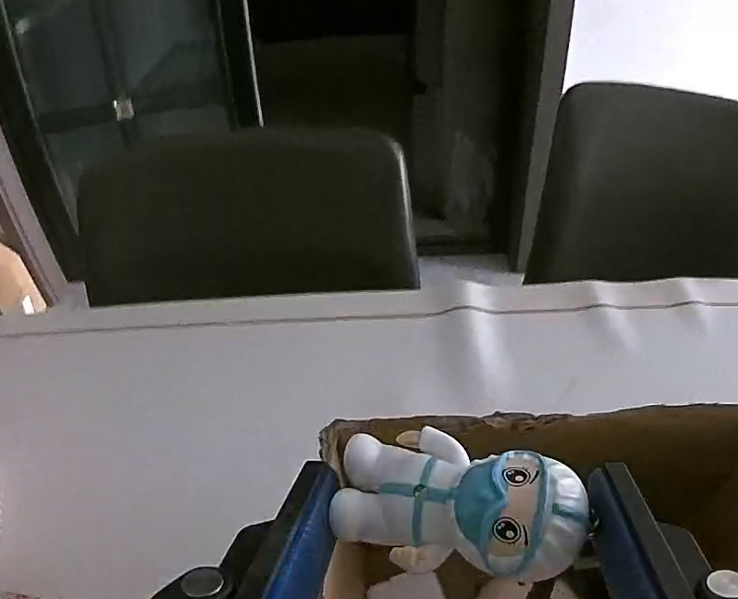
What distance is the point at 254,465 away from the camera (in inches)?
16.27

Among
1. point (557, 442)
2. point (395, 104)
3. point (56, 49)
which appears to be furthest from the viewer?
point (395, 104)

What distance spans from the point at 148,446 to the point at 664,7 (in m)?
1.30

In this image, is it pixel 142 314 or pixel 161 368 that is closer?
pixel 161 368

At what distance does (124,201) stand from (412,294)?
319 millimetres

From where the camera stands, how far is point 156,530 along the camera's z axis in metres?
0.38

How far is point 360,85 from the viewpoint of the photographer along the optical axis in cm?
224.1

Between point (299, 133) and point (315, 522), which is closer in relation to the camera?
point (315, 522)

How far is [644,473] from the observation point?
276 mm

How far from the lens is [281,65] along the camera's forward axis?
7.310ft

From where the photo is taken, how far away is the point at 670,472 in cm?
27.5

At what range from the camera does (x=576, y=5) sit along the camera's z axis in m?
1.07

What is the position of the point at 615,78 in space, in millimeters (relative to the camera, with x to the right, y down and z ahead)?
(565, -538, 1192)

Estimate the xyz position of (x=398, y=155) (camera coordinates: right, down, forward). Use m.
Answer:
(0.025, -0.135, 0.525)

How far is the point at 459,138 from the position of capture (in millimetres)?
1568

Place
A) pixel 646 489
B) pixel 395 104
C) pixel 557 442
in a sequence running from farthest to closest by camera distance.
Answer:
pixel 395 104 > pixel 646 489 > pixel 557 442

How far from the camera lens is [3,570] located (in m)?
0.35

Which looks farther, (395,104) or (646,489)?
(395,104)

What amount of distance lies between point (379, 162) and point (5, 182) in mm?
1409

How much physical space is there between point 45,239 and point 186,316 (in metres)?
1.40

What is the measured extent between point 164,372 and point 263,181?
202 millimetres

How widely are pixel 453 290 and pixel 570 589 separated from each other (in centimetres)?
29.7

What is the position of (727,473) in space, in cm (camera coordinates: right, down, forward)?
(20.8, 10.2, 27.6)
